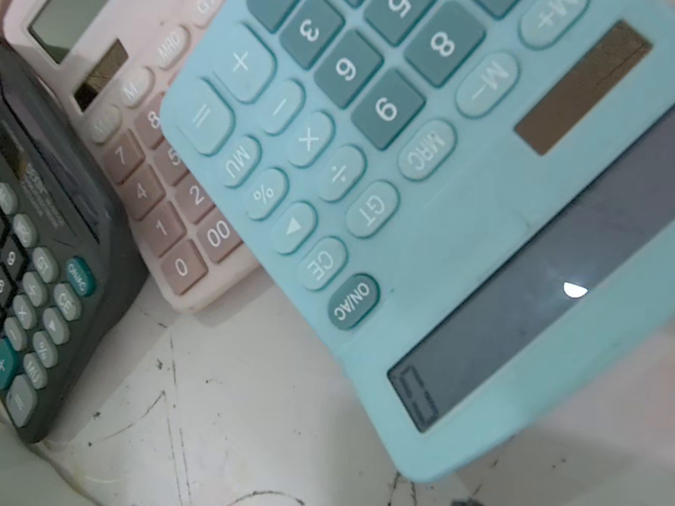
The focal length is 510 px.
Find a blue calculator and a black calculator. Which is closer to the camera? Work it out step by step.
Blue calculator: at (489, 158), depth ≈ 13.4 cm
Black calculator: at (42, 265), depth ≈ 22.5 cm
Compare the depths: 13.4 < 22.5
Answer: blue calculator
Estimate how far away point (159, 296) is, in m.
0.225
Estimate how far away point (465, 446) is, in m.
0.126
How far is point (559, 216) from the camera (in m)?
0.125
